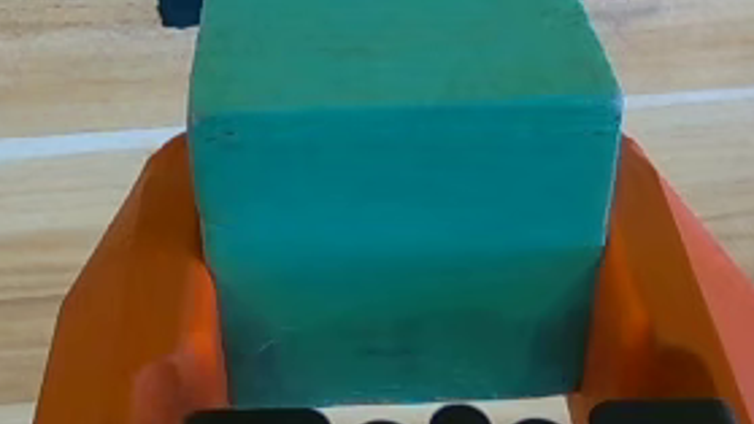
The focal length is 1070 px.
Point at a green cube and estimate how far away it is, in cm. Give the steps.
Location: (398, 152)
Endpoints: (196, 168), (615, 159)
Size in the image = √((615 − 196)² + (168 − 159)²) = 419 px
Physical size ≈ 4.1 cm
Distance = focal length × physical size ÷ size in the image = 1070 × 4.1 ÷ 419 = 10.5 cm
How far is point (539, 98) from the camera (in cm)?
10.1
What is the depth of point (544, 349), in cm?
11.7
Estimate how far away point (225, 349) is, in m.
0.117
